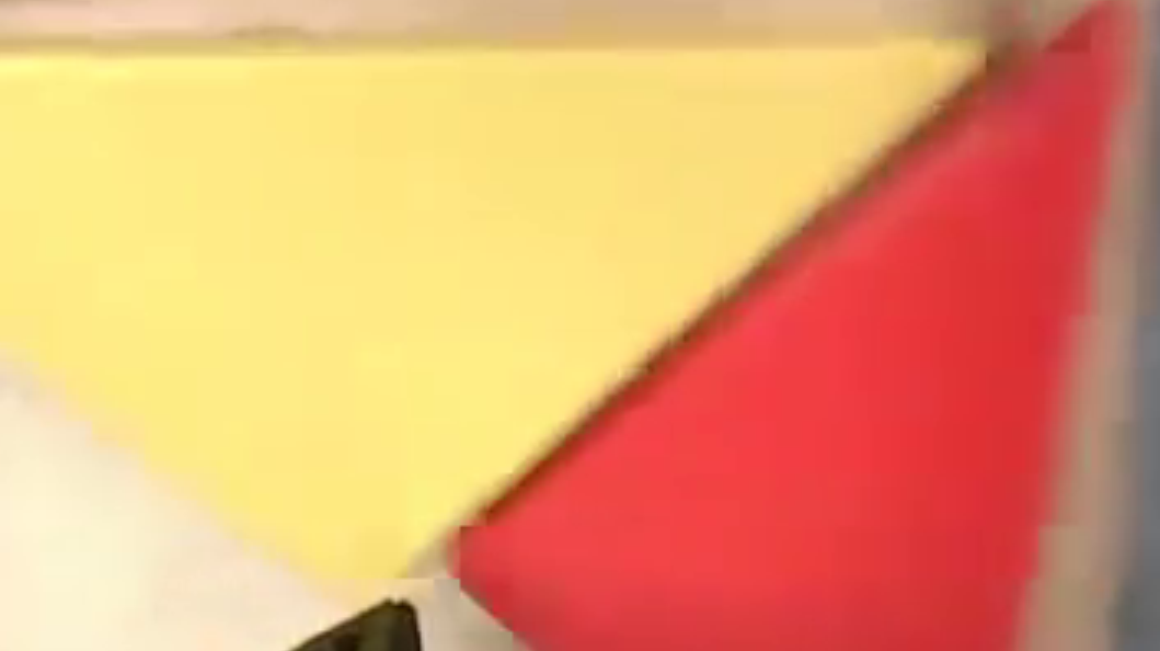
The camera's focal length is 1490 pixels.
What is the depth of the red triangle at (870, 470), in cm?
13.3
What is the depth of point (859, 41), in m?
0.115
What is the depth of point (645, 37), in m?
0.116
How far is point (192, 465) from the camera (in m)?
0.129
